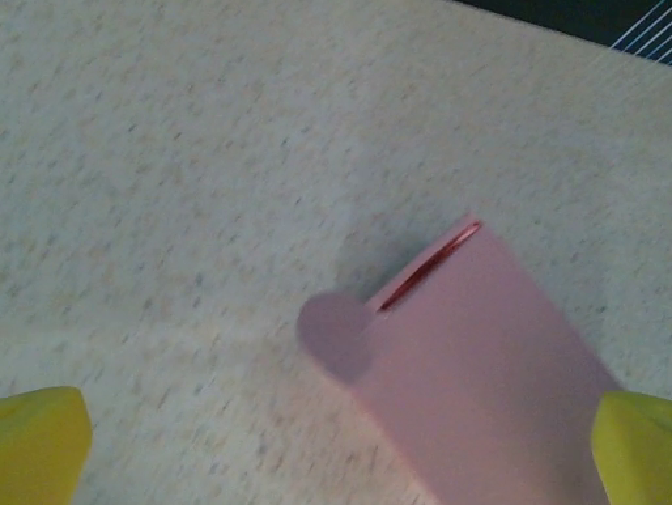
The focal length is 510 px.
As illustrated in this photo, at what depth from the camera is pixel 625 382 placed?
1.100ft

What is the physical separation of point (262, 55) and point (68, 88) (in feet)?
0.394

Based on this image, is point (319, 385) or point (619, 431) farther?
point (319, 385)

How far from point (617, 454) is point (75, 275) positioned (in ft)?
0.714

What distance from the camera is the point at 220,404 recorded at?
23.0cm

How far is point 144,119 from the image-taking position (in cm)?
27.3

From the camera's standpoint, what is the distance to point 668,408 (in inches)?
3.21

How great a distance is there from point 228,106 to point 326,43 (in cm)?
10.1

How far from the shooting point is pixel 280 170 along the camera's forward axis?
29.4 centimetres

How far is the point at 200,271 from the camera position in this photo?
252 mm

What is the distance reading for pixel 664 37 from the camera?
525mm

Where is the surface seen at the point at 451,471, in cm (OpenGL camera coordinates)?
(5.5, -10.3, -24.4)

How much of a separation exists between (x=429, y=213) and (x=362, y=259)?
0.209 feet

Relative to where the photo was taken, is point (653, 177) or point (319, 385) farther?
point (653, 177)

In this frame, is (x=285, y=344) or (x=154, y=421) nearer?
(x=154, y=421)

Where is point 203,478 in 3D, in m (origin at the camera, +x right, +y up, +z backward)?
(-0.056, -0.094, -0.216)

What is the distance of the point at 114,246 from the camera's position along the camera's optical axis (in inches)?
9.42
